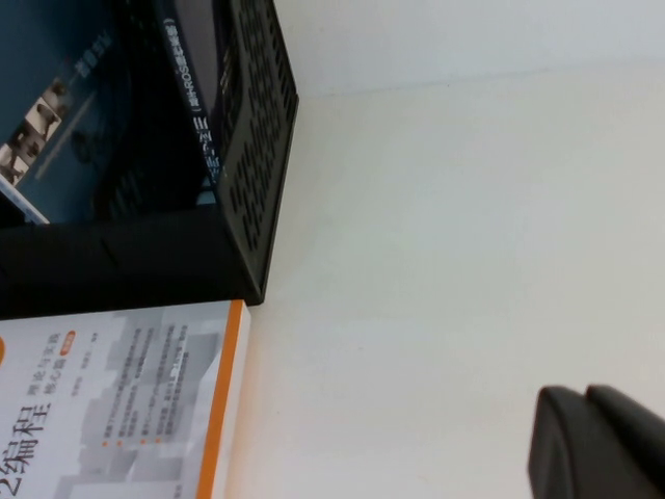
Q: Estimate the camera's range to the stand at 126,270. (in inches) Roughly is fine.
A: 15
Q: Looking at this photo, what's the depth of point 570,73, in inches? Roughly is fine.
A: 23
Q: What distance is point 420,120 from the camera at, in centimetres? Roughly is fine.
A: 56
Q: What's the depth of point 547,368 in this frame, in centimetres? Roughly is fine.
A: 38
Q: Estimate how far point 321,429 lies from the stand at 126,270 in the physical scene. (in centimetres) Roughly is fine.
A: 15
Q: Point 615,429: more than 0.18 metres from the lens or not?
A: Nope
